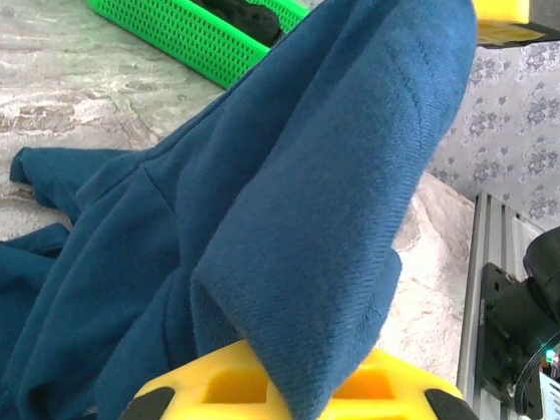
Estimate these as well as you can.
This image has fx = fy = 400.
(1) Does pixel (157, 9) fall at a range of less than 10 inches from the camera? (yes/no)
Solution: no
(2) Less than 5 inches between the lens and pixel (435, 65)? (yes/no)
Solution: yes
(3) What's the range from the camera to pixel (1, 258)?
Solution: 10.1 inches
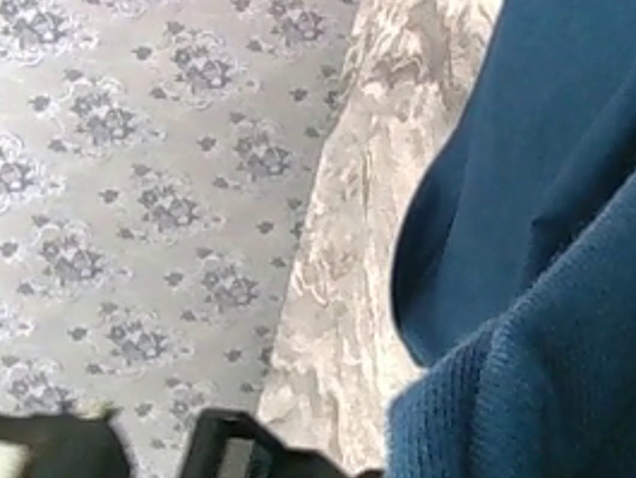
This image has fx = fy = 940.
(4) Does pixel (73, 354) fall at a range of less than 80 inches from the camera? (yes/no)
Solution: yes
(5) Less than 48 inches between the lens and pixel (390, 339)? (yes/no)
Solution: yes
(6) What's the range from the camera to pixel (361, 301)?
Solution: 23.8 inches
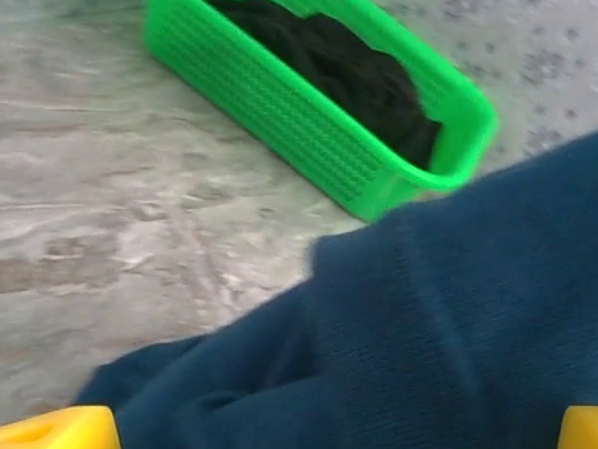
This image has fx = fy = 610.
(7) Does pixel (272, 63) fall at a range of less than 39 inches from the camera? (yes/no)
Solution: yes
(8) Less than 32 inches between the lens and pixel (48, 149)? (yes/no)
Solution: yes
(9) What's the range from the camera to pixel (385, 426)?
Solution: 3.9 inches
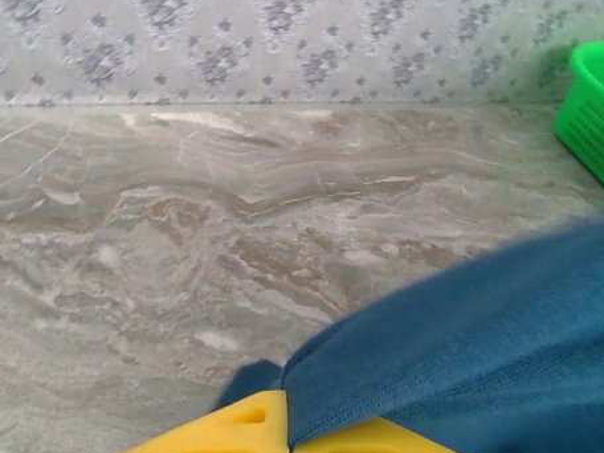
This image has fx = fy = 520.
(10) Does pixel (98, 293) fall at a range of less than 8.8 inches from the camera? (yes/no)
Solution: no
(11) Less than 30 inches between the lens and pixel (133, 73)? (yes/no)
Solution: yes
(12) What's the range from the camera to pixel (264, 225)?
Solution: 18.2 inches
